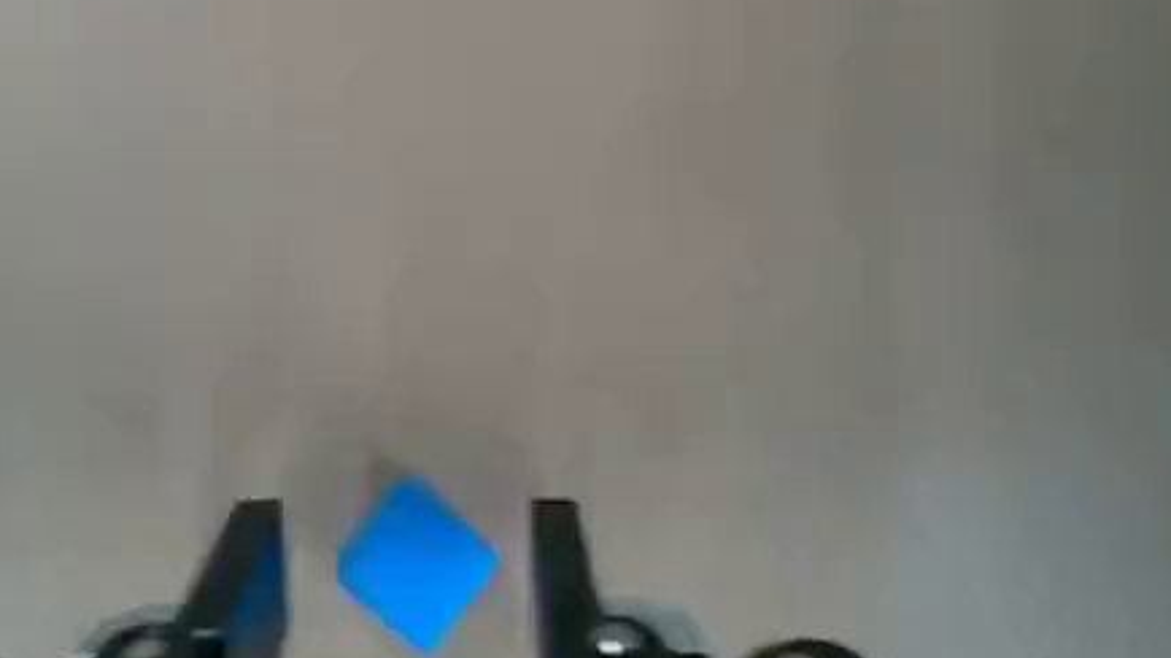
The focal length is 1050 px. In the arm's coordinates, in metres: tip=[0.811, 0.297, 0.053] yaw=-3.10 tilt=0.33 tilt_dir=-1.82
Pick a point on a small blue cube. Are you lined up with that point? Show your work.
Small blue cube: pixel (416, 562)
Where the gripper would land: (405, 514)
Gap right in the picture ≈ 0.002 m
Gap up in the picture ≈ -0.008 m
Picture right, in the arm's axes = (cos(yaw), sin(yaw)) = (cos(-3.10), sin(-3.10)) = (-0.999, -0.042)
Picture up, in the arm's axes = (-sin(yaw), cos(yaw)) = (0.042, -0.999)
Move = gap right * picture right + gap up * picture up = 0.002 * (-0.999, -0.042) + (-0.008) * (0.042, -0.999) = (-0.002, 0.008) m
Goal = tip + move = (0.811, 0.297) + (-0.002, 0.008) = (0.809, 0.305) m
Distance to move = sqrt((-0.002)^2 + 0.008^2) = 0.008 m
Lined up (within 0.02 m)? 0.008 < 0.02, so yes
